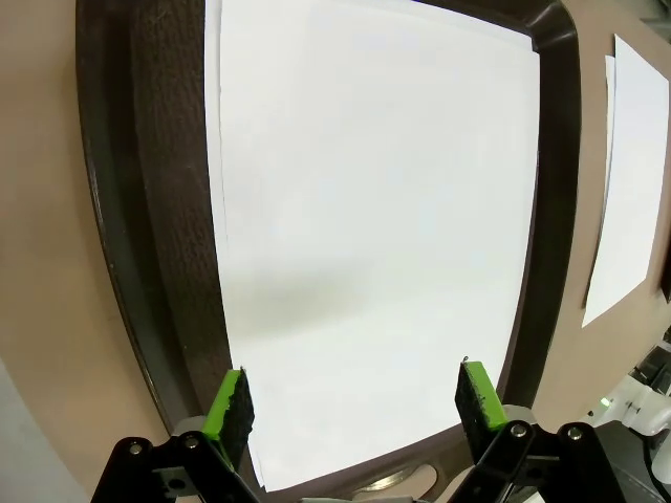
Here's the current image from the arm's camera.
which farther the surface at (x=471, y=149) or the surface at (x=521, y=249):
surface at (x=521, y=249)
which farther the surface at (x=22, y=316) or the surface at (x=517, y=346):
surface at (x=517, y=346)
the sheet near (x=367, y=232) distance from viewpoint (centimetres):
19.6
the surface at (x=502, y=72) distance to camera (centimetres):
20.4
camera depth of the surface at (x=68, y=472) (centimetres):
17.0
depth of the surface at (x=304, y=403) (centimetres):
21.4
